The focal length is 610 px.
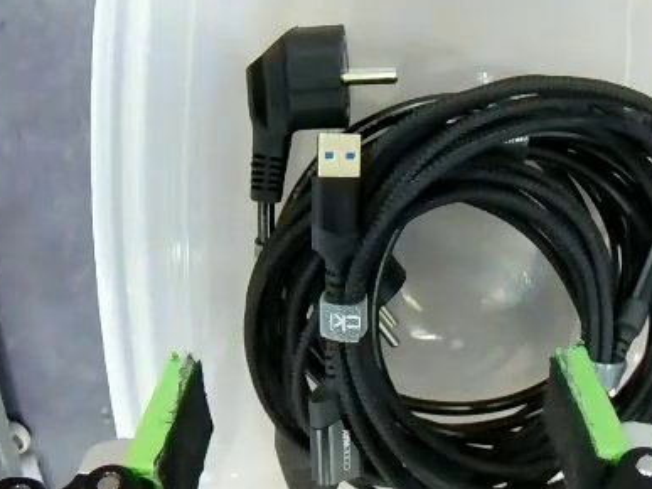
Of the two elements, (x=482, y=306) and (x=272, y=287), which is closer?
(x=272, y=287)

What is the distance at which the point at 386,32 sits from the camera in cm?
22.7

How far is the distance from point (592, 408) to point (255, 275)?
0.378ft

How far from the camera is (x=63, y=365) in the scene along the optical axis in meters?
1.392

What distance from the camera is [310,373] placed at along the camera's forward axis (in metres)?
0.205

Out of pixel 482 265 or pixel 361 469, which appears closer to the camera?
pixel 361 469

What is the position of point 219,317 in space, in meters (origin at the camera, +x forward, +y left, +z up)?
(0.262, 0.046, -0.032)

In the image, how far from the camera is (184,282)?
0.180 m

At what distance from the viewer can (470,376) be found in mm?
266

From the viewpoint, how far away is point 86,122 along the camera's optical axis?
120.1 cm

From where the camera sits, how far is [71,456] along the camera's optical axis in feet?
4.867

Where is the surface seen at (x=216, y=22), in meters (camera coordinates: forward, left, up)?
(0.187, 0.036, 0.071)

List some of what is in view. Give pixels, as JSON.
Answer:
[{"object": "cables", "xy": [514, 297]}]

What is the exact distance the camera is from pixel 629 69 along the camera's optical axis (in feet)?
0.719

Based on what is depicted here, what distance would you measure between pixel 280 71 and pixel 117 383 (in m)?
0.112

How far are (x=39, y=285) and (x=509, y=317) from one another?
1.312 m

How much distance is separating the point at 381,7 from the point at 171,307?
138 millimetres
